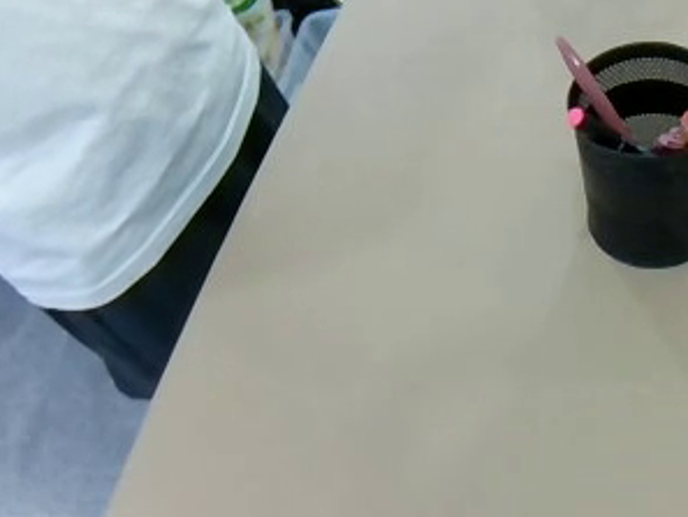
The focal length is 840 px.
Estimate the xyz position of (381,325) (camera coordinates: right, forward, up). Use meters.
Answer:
(0.022, 0.504, -0.040)

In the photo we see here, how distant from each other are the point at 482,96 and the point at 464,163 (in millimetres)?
62

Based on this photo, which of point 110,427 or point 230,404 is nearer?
point 230,404

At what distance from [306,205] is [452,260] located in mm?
122

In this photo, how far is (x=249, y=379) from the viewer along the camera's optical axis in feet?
1.69

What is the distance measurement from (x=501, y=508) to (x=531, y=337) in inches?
4.00

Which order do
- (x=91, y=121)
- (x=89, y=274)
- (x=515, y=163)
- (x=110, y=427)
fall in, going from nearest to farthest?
(x=515, y=163) < (x=91, y=121) < (x=89, y=274) < (x=110, y=427)

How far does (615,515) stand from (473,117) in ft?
0.97

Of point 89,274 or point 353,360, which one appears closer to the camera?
point 353,360

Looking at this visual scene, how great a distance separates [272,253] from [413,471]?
191 millimetres

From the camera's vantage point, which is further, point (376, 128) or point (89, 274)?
point (89, 274)

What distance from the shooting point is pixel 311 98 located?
25.28 inches

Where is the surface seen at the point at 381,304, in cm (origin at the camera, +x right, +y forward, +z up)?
(2.2, 51.3, -2.8)

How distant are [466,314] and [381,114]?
188 millimetres

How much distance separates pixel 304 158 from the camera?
0.61 metres

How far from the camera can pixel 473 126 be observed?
0.57 metres

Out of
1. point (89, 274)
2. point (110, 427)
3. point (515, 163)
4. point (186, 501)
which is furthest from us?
point (110, 427)

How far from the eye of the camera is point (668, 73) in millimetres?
427

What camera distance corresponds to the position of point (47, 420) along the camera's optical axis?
183.8 cm

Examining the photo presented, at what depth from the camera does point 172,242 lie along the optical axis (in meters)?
0.68

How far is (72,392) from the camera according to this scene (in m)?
1.85

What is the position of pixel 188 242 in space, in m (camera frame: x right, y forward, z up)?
(-0.132, 0.705, 0.015)

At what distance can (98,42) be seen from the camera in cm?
58.4
